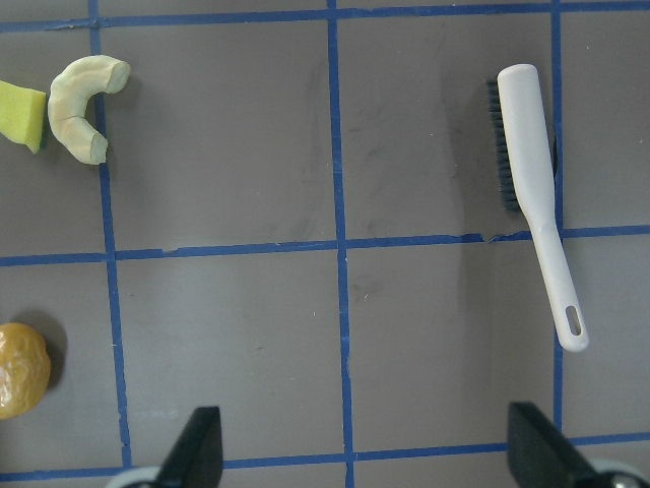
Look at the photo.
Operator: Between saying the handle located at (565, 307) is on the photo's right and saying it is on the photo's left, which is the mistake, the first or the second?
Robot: the second
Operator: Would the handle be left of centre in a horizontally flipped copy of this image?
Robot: yes
